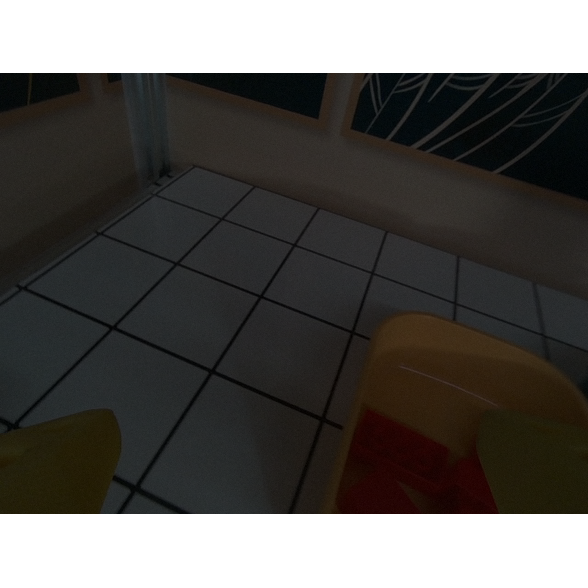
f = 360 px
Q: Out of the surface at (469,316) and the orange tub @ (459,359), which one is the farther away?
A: the surface at (469,316)
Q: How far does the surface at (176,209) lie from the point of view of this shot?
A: 46.1 cm
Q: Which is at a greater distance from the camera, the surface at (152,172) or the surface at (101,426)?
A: the surface at (152,172)
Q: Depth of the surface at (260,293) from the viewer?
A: 37.9 cm
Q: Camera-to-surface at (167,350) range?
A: 31.4 cm
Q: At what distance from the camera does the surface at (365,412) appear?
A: 27.3 cm
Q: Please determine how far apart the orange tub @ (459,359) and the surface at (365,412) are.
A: 10.2 cm
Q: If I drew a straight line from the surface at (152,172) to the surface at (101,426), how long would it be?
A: 53.3 cm
